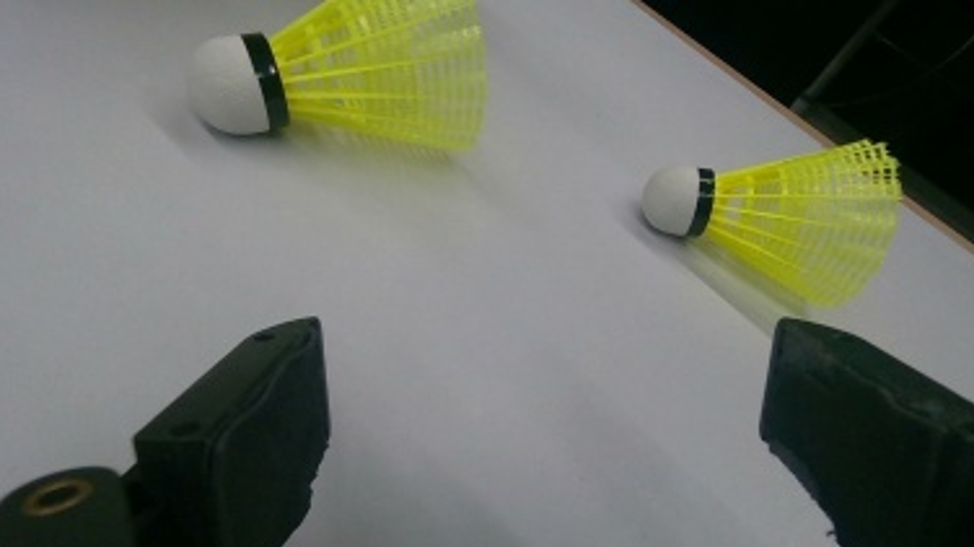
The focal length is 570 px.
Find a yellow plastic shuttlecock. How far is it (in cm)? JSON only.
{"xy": [371, 68], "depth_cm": 16.4}
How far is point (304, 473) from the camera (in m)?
0.082
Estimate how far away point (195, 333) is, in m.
0.126
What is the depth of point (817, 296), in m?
0.214
